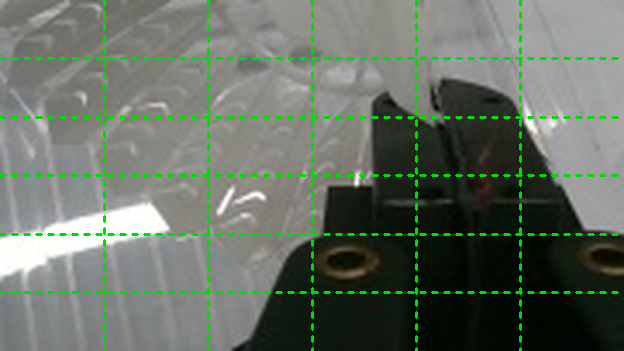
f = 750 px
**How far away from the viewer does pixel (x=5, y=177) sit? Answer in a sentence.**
It's about 19.8 centimeters away.

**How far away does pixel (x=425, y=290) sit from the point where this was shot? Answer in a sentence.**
I'd estimate 8.3 centimeters.

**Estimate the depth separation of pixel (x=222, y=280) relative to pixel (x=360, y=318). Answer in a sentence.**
My estimate is 12.4 centimeters.

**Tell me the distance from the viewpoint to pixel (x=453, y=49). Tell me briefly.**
Looks like 22.4 centimeters.

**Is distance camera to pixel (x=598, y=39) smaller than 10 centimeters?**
No.

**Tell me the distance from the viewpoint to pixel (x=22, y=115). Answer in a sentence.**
It's roughly 20.5 centimeters from the lens.

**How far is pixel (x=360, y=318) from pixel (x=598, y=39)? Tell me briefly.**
approx 19.2 centimeters

